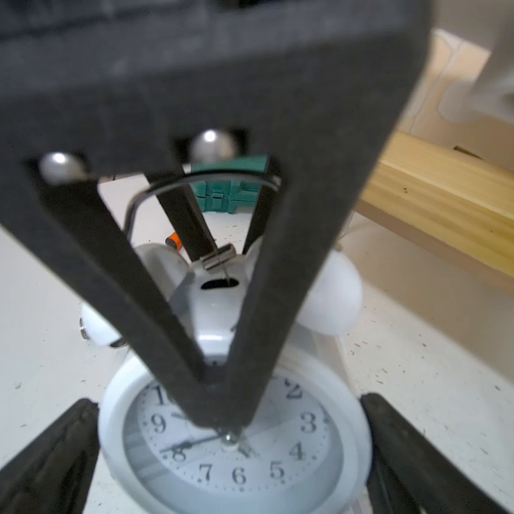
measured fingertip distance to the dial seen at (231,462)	0.6 in
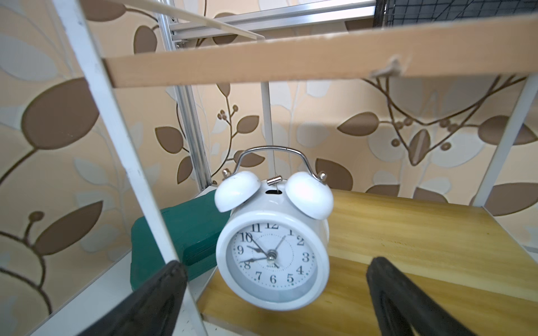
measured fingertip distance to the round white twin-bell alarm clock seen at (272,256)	2.0 in
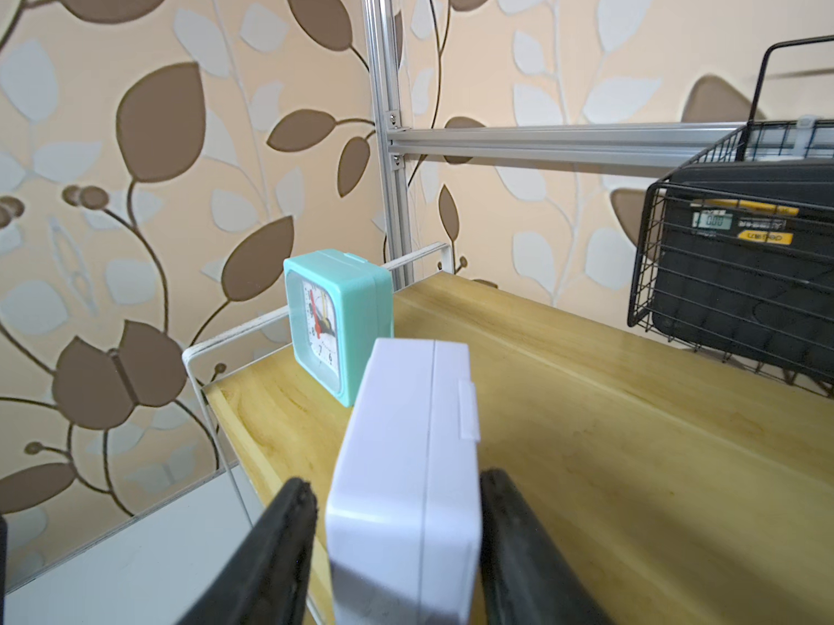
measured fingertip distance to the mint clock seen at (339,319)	3.3 in
